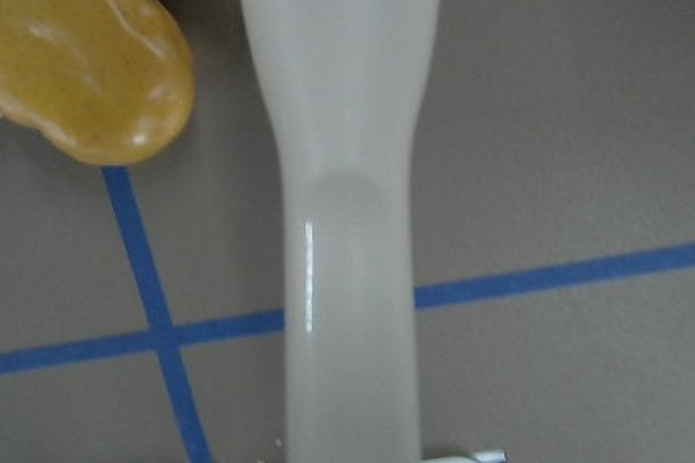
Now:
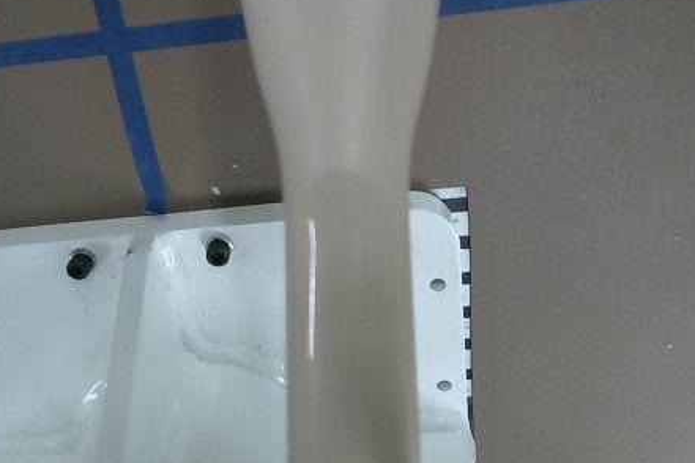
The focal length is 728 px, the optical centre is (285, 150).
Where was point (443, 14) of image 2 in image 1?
[464, 300]
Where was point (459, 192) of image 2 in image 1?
[498, 456]
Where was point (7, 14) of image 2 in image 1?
[65, 319]
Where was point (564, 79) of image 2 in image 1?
[586, 350]
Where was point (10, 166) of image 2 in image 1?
[66, 450]
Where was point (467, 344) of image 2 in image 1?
out of view
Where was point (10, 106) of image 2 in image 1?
[67, 397]
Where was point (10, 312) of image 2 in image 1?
out of view
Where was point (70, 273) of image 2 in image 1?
out of view
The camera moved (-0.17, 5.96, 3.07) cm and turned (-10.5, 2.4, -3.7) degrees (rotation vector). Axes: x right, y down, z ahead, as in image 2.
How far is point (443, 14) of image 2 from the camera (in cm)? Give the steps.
Match in image 1: (464, 300)
Lens distortion: small
Without the rotation = (464, 300) rotated by (10.5, -2.4, 3.7) degrees = (423, 174)
Parallax in y = 174 - 14 = 160 px
Pixels from centre = 174 - 150 = 24 px
Depth = (focal length * move down - pixels from centre * move ahead) / parallax = (728 * 5.96 - 24 * 3.07) / 160 = (4338.88 - 73.68) / 160 = 4265.2 / 160 = 26.7 cm
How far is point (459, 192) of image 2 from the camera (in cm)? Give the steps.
Match in image 1: (498, 456)
Lens distortion: small
Without the rotation = (498, 456) rotated by (10.5, -2.4, 3.7) degrees = (439, 317)
Parallax in y = 317 - 192 = 125 px
Pixels from centre = 317 - 150 = 167 px
Depth = (focal length * move down - pixels from centre * move ahead) / parallax = (728 * 5.96 - 167 * 3.07) / 125 = (4338.88 - 512.69) / 125 = 3826.19 / 125 = 30.6 cm
